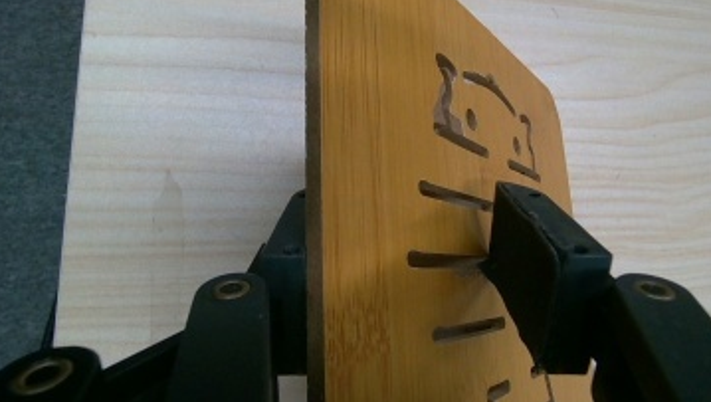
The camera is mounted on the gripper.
Question: What depth would a depth sensor at the camera report for point (601, 50) in centimeters? Spell it out.
Answer: Twenty centimetres

Question: What is the true 3D distance from point (684, 321) to point (96, 234) in centimeters? Spell it out.
Answer: Fifteen centimetres

Question: What depth does the camera see point (684, 321) at in centimeters? Spell it out.
Answer: Six centimetres

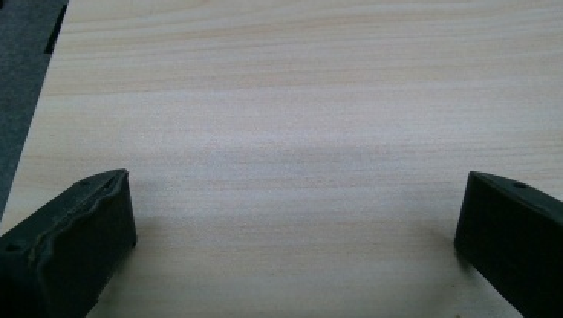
Question: What depth would a depth sensor at the camera report for point (0, 132) in centimeters? Spell it out.
Answer: Seventy-two centimetres

Question: What is the true 3D distance from point (416, 31) to point (32, 66) in centimeters? Spell it out.
Answer: Ninety-eight centimetres

Question: What depth does the camera see point (416, 31) at in centimeters? Spell it out.
Answer: Fourteen centimetres

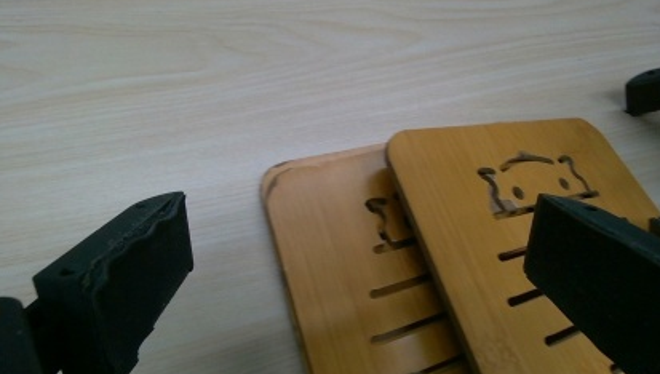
Question: What depth would a depth sensor at the camera report for point (274, 216) in centimeters? Spell it out.
Answer: Fourteen centimetres

Question: What is the true 3D distance from point (174, 173) to point (88, 154) in centimeters? Spell it out.
Answer: Four centimetres

Question: What depth does the camera see point (174, 173) at in centimeters? Spell it out.
Answer: Fifteen centimetres

